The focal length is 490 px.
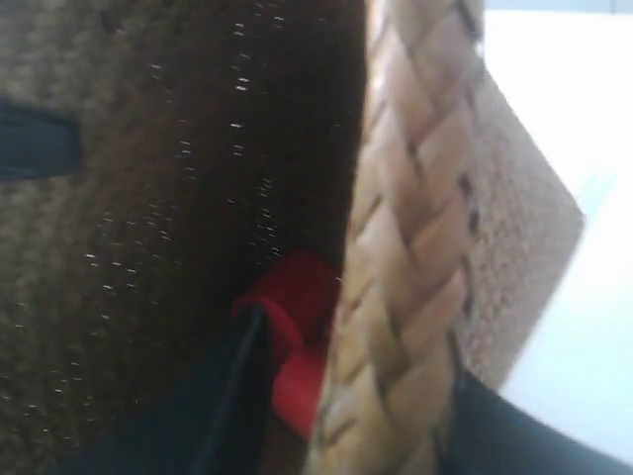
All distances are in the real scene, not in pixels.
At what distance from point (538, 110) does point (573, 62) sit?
0.092 meters

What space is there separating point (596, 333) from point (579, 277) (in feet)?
0.176

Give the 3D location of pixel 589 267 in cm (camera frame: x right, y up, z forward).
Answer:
(24.3, -4.5, 43.5)

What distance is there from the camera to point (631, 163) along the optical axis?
491 mm

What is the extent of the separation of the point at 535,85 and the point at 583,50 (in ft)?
0.272

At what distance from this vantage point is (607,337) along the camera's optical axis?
394mm

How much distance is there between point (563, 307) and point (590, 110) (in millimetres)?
255

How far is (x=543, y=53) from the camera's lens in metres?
0.633

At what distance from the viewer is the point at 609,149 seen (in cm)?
50.9

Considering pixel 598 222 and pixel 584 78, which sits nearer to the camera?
pixel 598 222

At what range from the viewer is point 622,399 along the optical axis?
0.363 metres

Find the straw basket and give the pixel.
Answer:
(414, 197)

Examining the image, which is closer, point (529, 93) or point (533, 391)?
point (533, 391)

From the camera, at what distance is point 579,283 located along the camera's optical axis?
0.429 m

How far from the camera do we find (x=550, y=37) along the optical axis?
2.148 feet

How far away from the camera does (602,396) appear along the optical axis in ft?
1.208

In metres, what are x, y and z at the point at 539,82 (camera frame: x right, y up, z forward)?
(0.275, 0.164, 0.603)

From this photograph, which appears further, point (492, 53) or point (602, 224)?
point (492, 53)
